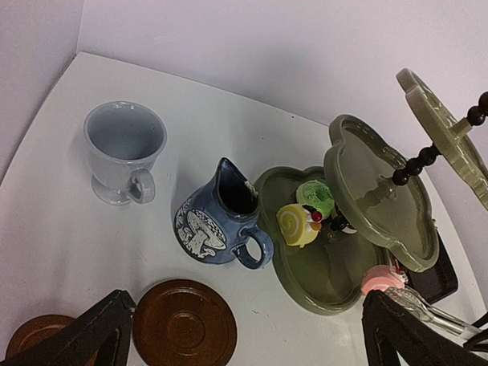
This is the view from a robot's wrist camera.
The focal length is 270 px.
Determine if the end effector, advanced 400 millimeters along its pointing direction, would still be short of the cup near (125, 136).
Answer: no
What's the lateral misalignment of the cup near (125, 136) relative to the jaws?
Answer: left by 5.6 inches
